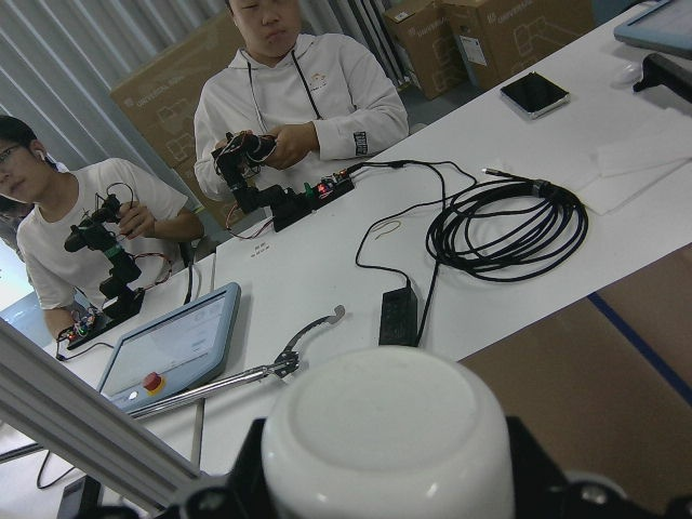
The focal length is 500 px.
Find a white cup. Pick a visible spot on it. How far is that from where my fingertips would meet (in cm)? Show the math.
Where the fingertips would meet: pixel (385, 440), depth ≈ 16.0 cm
White cup: pixel (387, 431), depth ≈ 11.2 cm
Forward = object depth − fingertip depth = 11.2 − 16.0 = -4.8 cm
Right of the fingertips ≈ -0.3 cm
Down from the fingertips ≈ -1.9 cm
Total distance = √(forward² + right² + down²) = √((-4.8)² + (-0.3)² + (-1.9)²) = 5.2 cm
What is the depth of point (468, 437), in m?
0.109
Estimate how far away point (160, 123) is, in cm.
266.0
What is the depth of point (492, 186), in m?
0.836
